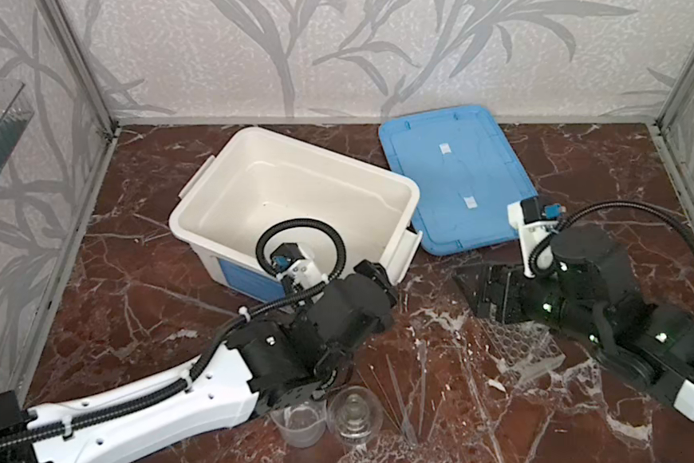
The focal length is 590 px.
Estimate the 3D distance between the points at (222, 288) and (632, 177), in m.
0.805
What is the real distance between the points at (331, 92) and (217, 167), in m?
0.369
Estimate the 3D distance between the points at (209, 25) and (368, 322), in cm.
72.4
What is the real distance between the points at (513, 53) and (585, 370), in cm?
60.1
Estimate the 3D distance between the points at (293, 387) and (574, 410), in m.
0.509
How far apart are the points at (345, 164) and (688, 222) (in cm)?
66.3
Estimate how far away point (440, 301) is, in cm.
97.4
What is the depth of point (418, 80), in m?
1.210
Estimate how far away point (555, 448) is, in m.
0.835
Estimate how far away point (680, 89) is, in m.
1.199
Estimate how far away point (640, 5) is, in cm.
108.1
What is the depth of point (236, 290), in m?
0.976
